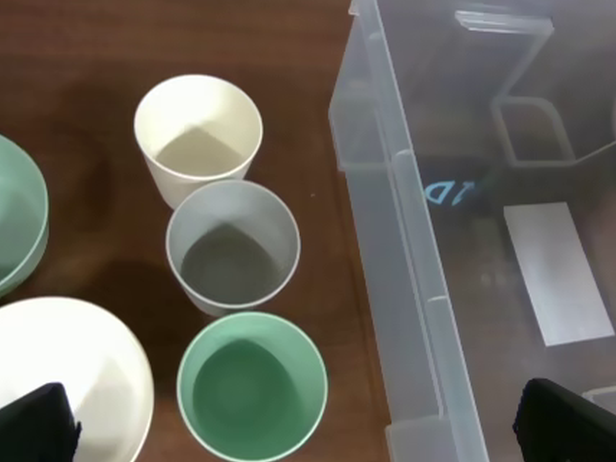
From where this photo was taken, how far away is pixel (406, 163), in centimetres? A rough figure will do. 26
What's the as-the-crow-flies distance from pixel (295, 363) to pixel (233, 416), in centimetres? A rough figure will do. 6
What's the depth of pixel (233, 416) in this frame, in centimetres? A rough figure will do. 31
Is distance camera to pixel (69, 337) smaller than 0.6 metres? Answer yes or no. Yes.
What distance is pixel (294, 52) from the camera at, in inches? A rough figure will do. 17
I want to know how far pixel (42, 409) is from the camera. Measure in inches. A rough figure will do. 3
